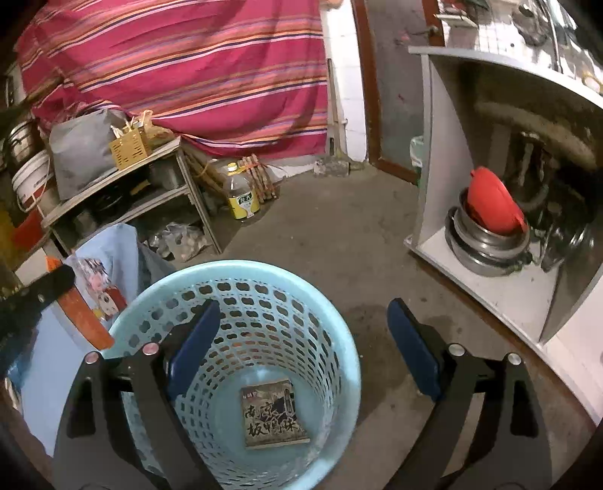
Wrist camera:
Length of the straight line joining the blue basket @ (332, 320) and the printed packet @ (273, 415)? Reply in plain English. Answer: About 237 millimetres.
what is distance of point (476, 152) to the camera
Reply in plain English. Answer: It's roughly 648 millimetres from the lens.
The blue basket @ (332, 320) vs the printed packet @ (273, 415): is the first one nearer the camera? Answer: Yes
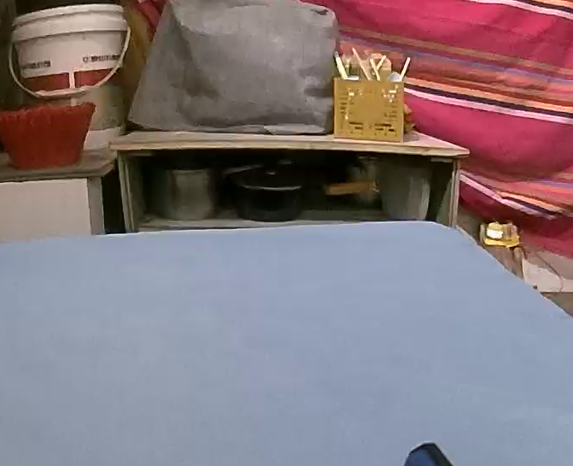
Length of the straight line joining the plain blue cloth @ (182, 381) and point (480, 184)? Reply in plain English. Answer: About 1405 millimetres.
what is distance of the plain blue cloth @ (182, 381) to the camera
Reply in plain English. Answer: It's roughly 337 millimetres from the lens.
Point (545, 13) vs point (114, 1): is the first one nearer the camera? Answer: No
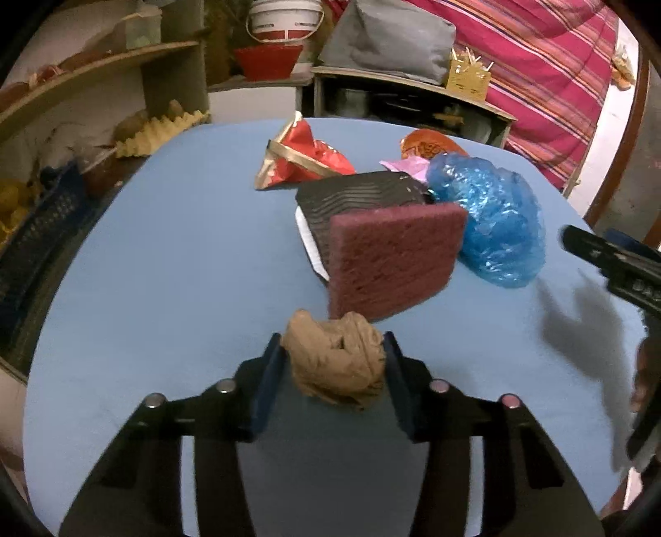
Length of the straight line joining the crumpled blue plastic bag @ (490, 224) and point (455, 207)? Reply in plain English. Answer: About 42 millimetres.
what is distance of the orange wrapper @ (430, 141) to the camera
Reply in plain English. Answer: It's roughly 217 millimetres from the lens.
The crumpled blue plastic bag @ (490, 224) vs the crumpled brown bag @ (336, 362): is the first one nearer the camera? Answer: No
